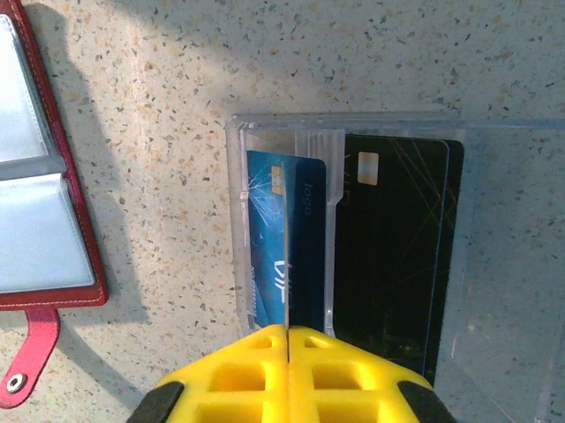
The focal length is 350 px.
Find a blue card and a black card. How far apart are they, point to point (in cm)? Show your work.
Blue card: pixel (299, 246), depth ≈ 12.1 cm
Black card: pixel (387, 246), depth ≈ 11.7 cm
Gap across the image ≈ 3.0 cm
Depth gap = 12.1 - 11.7 = 0.4 cm
Straight-line distance = √(gap across the image² + depth gap²) = √(3.0² + 0.4²) = 3.0 cm
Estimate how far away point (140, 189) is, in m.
0.18
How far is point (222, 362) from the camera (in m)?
0.07
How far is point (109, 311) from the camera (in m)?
0.20
